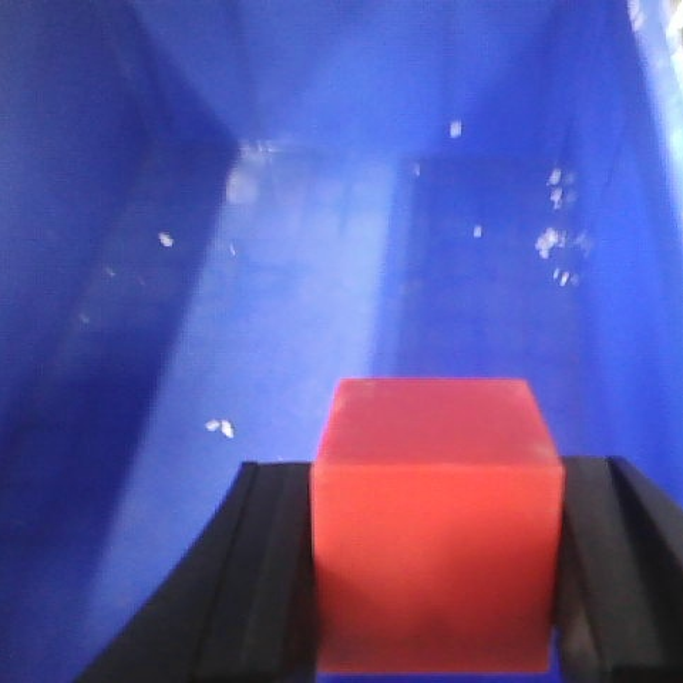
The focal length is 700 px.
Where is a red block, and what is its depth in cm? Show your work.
Position in the image: (438, 473)
Endpoints: (313, 526), (558, 526)
Span in pixels = 558 - 313 = 245 px
Physical span ~ 3.3 cm
Distance from the camera = focal length * physical span / span in pixels = 700 * 3.3 / 245 = 9.4 cm
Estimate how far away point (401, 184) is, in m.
0.497
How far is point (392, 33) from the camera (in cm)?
44.7
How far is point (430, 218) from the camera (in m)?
0.479
